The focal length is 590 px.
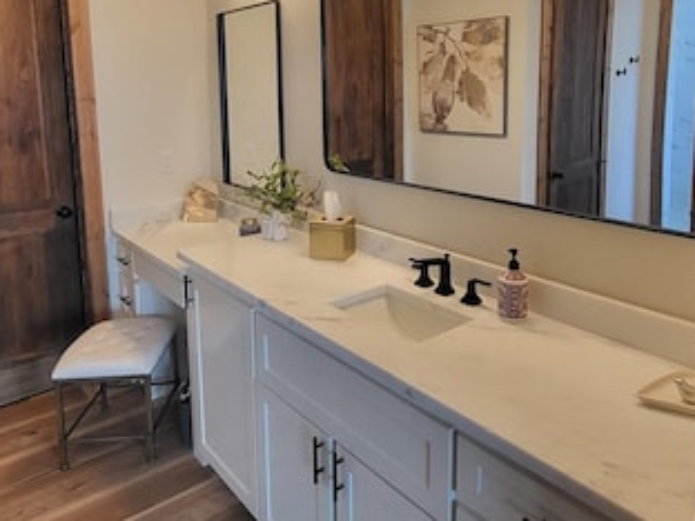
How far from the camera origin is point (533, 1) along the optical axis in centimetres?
145

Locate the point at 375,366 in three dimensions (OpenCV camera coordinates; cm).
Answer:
(7, 21, 133)

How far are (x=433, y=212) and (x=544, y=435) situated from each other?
963mm

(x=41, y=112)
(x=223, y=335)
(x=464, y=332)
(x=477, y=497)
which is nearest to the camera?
(x=477, y=497)

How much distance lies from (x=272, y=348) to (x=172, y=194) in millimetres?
1591

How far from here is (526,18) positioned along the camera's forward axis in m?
1.48

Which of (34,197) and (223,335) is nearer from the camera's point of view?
(223,335)

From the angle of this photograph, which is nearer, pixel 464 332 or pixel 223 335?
pixel 464 332

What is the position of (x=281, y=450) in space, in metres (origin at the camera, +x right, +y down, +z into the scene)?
(-0.18, 0.51, 1.81)

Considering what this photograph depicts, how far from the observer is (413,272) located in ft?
6.46

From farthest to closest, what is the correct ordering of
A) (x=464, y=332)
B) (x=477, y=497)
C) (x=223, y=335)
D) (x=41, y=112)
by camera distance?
(x=41, y=112) → (x=223, y=335) → (x=464, y=332) → (x=477, y=497)

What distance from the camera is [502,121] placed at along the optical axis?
1.61 m

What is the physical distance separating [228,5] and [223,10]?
0.17 ft

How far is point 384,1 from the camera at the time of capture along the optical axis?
185cm

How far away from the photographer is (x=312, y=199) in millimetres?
2425

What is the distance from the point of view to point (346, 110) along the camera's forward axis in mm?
2151

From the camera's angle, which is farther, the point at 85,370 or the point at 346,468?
the point at 85,370

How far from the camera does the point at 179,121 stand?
2975 millimetres

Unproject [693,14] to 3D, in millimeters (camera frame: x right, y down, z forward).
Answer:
(737, -520, 1129)

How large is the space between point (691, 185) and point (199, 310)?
1587 mm

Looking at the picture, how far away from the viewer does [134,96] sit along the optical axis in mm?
2830

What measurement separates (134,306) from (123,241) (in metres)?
0.31

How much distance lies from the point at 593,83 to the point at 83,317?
102 inches
